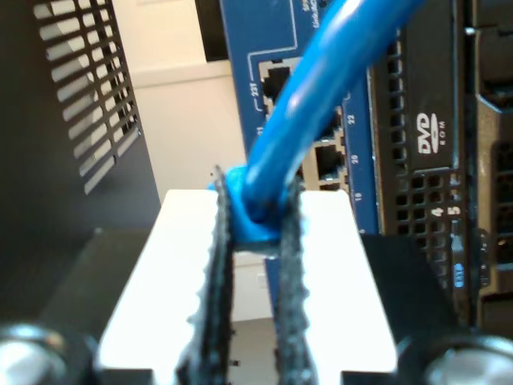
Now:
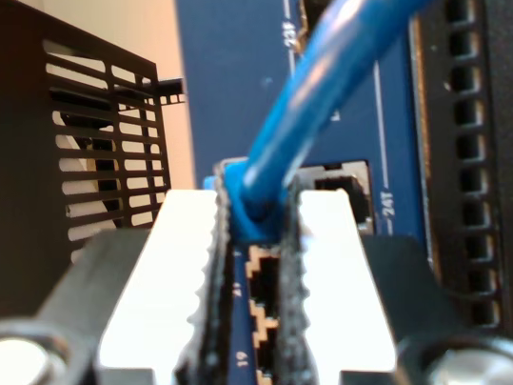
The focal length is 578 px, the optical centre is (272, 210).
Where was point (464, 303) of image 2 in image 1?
[387, 132]
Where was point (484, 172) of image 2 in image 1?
[400, 63]
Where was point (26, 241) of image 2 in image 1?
[24, 88]
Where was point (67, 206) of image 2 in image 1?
[46, 52]
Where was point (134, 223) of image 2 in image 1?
[94, 60]
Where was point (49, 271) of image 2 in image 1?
[45, 111]
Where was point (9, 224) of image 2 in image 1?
[11, 74]
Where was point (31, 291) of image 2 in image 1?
[36, 129]
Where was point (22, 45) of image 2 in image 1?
out of view
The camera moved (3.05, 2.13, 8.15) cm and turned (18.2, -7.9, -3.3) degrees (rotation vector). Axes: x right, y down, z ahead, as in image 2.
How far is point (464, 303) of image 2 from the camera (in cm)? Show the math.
Match in image 1: (387, 132)
Lens distortion: small
Corrected for the turn = (387, 132) rotated by (-18.2, 7.9, 3.3) degrees = (474, 328)
Disparity in y = 328 - 303 = 25 px
Pixels from centre = 328 - 210 = 118 px
Depth = (focal length * move down - pixels from centre * move ahead) / disparity = (578 * 2.13 - 118 * 8.15) / 25 = (1231.14 - 961.7) / 25 = 269.44 / 25 = 10.8 cm
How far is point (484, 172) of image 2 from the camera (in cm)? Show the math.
Match in image 1: (400, 63)
Lens distortion: small
Corrected for the turn = (400, 63) rotated by (-18.2, 7.9, 3.3) degrees = (486, 258)
Disparity in y = 258 - 172 = 86 px
Pixels from centre = 258 - 210 = 48 px
Depth = (focal length * move down - pixels from centre * move ahead) / disparity = (578 * 2.13 - 48 * 8.15) / 86 = (1231.14 - 391.2) / 86 = 839.94 / 86 = 9.8 cm
